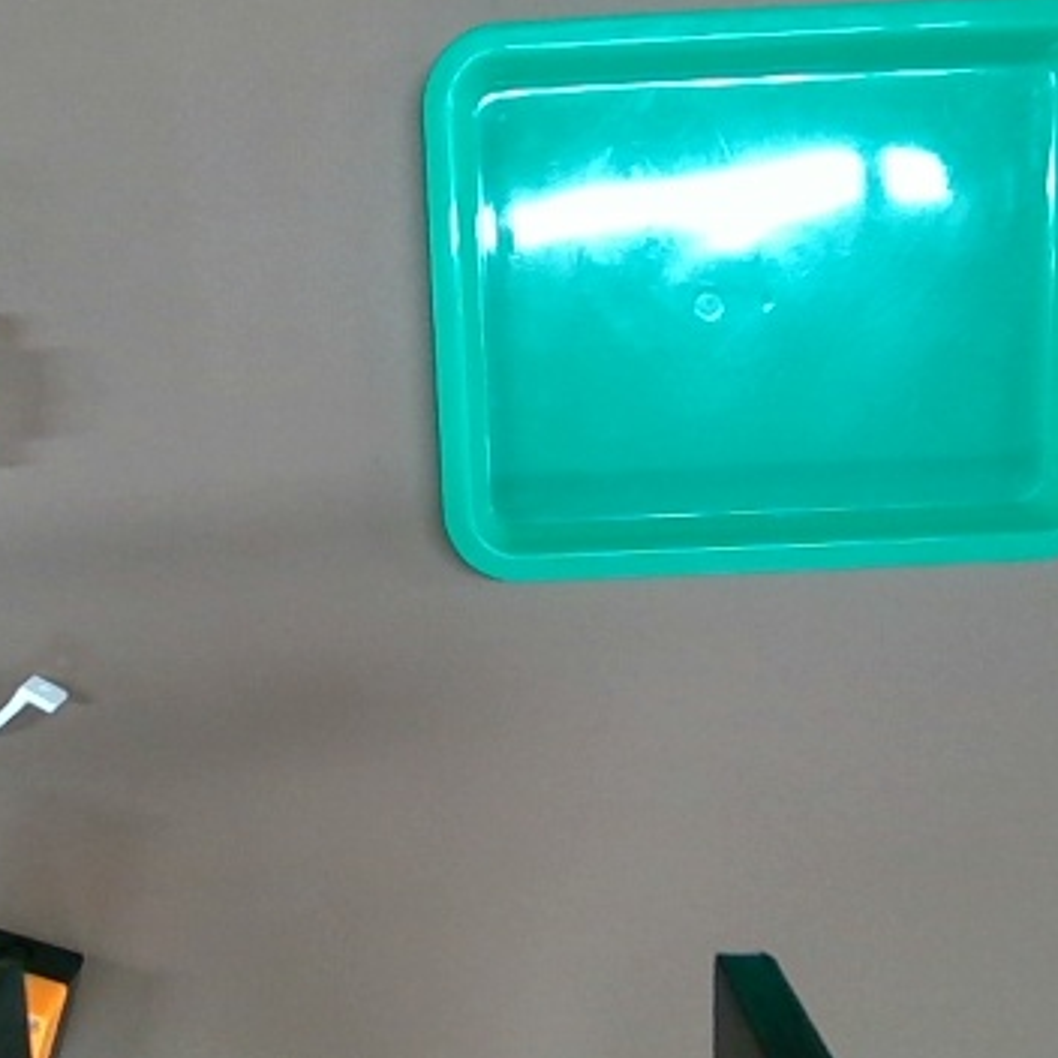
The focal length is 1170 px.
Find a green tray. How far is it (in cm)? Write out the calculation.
Location: (773, 281)
Edge pixels: (779, 10), (804, 568)
Apparent size = sqrt((804 - 779)^2 + (568 - 10)^2) = 559 px
Real size ≈ 26.4 cm
Distance from the camera = focal length * real size / apparent size = 1170 * 26.4 / 559 = 55.3 cm
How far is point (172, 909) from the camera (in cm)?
65.4
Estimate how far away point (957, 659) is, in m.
0.612
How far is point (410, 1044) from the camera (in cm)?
66.5
